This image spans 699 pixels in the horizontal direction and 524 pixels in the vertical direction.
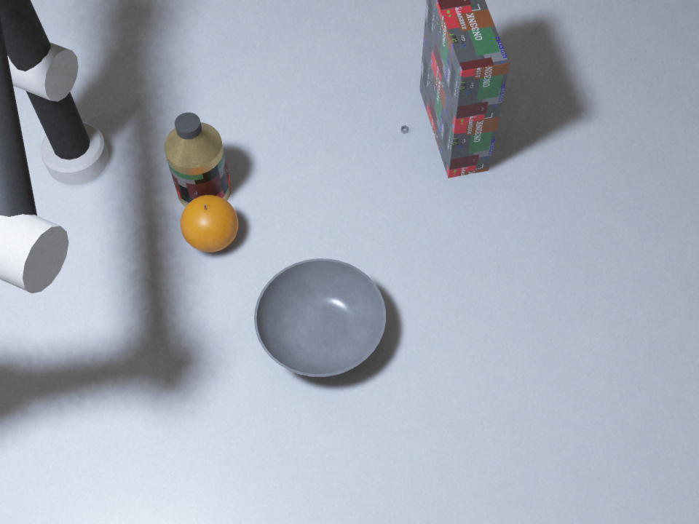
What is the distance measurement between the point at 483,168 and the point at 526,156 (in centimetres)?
6.5

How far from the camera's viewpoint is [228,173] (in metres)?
1.23

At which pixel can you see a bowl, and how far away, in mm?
[320,317], 1162 mm

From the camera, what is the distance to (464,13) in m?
1.13

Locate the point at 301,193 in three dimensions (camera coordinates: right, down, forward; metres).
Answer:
(-0.061, -0.089, 1.256)

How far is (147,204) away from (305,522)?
0.46 meters

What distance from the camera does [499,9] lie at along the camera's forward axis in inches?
55.54

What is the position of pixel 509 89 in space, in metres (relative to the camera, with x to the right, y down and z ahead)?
(0.219, -0.237, 1.337)

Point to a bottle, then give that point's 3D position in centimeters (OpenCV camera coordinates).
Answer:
[196,159], at (-18.1, -12.1, 115.5)

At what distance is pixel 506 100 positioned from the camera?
1.33 metres

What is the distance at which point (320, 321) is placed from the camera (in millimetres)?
1160

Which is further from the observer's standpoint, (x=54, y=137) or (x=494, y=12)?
(x=494, y=12)

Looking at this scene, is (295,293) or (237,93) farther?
(237,93)

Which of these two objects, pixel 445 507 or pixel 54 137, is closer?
pixel 445 507

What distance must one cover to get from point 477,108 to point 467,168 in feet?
0.40

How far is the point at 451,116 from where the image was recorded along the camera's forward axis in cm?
117.5

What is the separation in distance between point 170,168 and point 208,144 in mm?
62

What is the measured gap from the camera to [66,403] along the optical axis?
1117 mm

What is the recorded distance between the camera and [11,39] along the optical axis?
3.441ft
